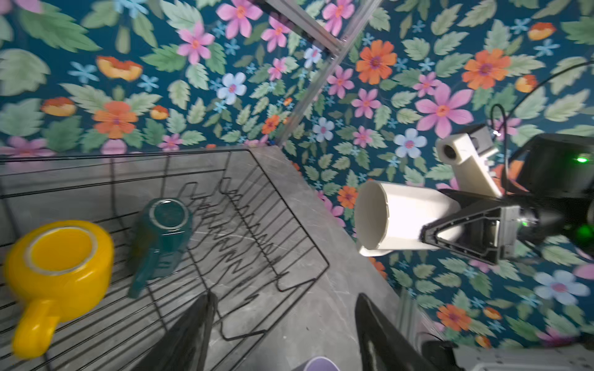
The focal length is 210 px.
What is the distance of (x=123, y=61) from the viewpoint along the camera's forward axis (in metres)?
0.357

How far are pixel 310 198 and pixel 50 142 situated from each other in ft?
2.196

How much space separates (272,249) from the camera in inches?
20.90

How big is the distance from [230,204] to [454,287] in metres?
0.756

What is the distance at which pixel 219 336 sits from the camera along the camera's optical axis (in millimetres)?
352

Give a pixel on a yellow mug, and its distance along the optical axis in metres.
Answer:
[61, 257], 0.212 metres

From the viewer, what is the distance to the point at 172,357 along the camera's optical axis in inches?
2.46

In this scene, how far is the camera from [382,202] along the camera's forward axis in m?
0.247

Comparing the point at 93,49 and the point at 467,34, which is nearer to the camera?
the point at 93,49

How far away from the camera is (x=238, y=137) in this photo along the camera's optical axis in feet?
2.390

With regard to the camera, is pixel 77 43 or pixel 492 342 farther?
pixel 492 342

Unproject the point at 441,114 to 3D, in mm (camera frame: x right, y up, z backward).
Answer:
(461, 203, -609)

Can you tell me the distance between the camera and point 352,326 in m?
0.527

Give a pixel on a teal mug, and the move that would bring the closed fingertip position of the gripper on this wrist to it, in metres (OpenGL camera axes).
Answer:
[164, 234], offset (-0.155, -0.005, -0.175)

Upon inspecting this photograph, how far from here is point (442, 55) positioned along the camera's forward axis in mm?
583

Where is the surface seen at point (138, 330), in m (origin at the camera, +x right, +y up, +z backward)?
(-0.211, -0.192, -0.300)

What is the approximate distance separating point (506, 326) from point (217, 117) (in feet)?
3.395

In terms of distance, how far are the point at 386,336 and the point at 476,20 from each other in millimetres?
793

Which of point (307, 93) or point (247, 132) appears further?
point (307, 93)
